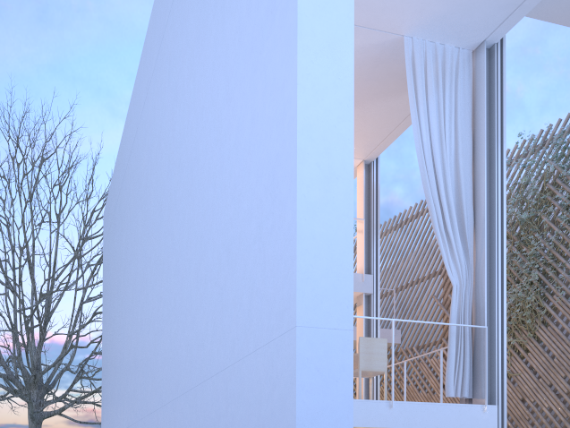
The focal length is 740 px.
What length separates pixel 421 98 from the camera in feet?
17.1

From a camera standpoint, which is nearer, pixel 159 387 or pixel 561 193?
pixel 159 387

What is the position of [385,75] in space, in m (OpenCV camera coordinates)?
(0.70, -0.90, 5.73)

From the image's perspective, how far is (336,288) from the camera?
2.36 m

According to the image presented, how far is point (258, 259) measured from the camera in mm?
2773

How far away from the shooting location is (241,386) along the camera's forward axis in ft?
9.27

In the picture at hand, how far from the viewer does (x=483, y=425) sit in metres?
4.48

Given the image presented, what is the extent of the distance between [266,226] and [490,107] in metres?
3.00

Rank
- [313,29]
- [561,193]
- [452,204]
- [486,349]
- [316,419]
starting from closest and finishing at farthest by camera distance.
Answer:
1. [316,419]
2. [313,29]
3. [486,349]
4. [452,204]
5. [561,193]

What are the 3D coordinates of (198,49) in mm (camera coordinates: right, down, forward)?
(-444, -785, 4249)

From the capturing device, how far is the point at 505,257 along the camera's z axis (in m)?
4.91

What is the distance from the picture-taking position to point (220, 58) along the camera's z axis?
369 centimetres

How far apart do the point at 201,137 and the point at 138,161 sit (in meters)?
2.71

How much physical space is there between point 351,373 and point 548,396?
478cm

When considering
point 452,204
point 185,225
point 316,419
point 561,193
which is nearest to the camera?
point 316,419

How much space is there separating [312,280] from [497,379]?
2720 mm

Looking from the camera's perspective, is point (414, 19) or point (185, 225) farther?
point (414, 19)

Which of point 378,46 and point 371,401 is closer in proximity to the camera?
point 371,401

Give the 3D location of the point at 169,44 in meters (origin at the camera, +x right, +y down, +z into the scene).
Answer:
(-0.73, -1.00, 5.24)

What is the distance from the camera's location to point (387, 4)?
16.5ft

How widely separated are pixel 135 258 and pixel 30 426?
31.3ft

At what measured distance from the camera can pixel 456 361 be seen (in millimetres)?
4697

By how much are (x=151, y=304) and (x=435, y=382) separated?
3.89 metres
